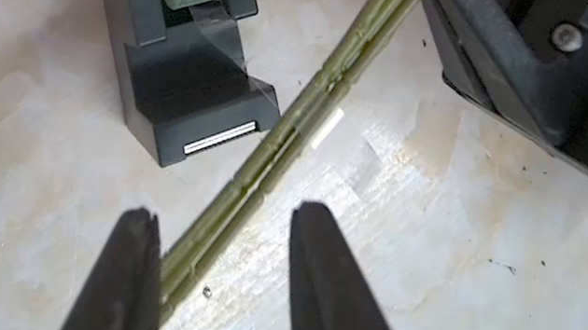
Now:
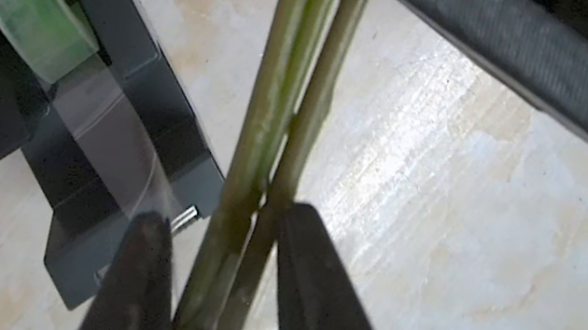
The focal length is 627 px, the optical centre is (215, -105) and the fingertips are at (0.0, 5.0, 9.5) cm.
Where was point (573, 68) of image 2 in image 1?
[518, 57]
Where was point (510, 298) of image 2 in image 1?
[407, 303]
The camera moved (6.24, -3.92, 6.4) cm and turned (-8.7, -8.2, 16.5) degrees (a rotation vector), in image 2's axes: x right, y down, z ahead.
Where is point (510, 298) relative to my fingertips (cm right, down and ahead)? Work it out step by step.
Same point in image 1: (407, 303)
Lens distortion: small
Without the rotation = (407, 303) rotated by (8.7, 8.2, -16.5) degrees = (586, 121)
Parallax in y = 121 - 298 = -177 px
Pixels from centre = 121 - (-105) = 226 px
Depth = (focal length * move down - pixels from centre * move ahead) / parallax = (627 * (-3.92) - 226 * 6.4) / (-177) = (-2457.84 - 1446.4) / (-177) = -3904.24 / (-177) = 22.1 cm
Right of the camera ~ 10.4 cm
Down from the camera ~ 13.4 cm
From the fingertips = (right, down, depth) - fingertips = (10.4, 13.4, 22.1) - (0.0, 5.0, 9.5) = (10.4, 8.4, 12.6) cm
Would closing now pinch that exact spot? no
